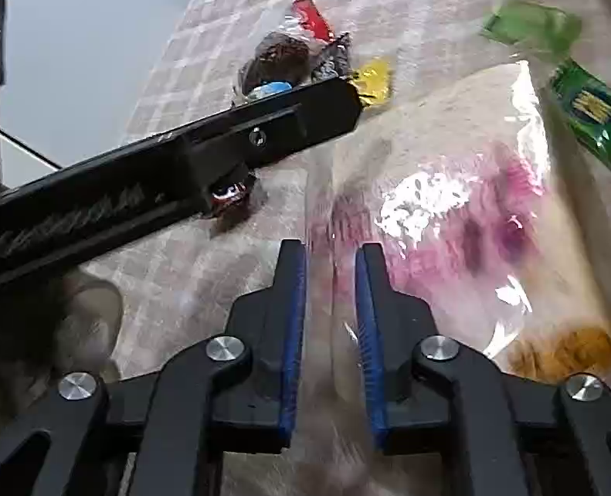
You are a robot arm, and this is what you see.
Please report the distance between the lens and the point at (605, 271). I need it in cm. 12.2 centimeters
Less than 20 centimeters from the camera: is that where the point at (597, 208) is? Yes
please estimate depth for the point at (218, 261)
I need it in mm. 243 millimeters
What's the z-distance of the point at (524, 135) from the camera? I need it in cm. 12.2 centimeters
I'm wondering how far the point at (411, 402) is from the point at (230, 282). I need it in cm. 16.0 centimeters
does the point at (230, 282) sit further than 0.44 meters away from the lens No
